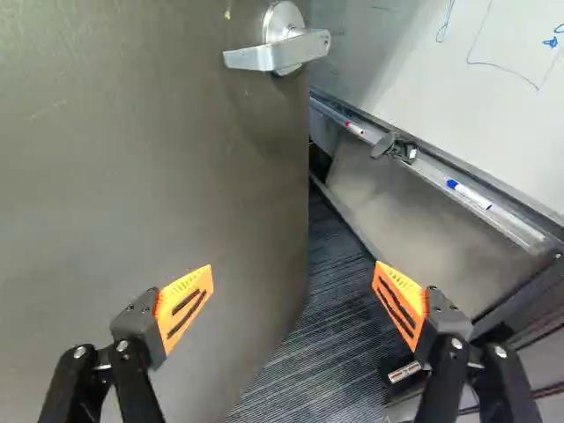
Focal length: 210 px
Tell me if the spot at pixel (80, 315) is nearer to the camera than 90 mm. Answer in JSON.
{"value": false}
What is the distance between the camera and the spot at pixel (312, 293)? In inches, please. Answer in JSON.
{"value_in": 42.4}
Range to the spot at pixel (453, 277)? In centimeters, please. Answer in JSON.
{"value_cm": 80.2}
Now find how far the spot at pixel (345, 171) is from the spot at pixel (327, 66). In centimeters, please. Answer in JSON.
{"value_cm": 58.4}
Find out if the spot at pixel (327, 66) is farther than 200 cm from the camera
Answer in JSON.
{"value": false}
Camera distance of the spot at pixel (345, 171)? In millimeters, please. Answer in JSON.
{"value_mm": 1371}
